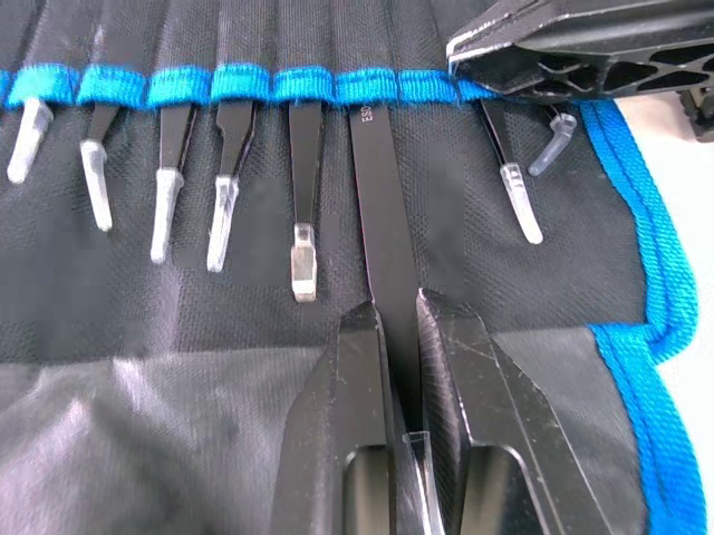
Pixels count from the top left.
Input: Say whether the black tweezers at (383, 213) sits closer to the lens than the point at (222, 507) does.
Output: No
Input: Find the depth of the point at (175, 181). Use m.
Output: Around 0.114 metres
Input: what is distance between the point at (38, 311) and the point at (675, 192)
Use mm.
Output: Around 180 millimetres
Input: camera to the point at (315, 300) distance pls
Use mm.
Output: Around 108 millimetres
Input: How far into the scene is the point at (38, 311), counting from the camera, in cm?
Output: Around 10.2 centimetres
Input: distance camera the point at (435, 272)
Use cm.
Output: Around 11.2 centimetres
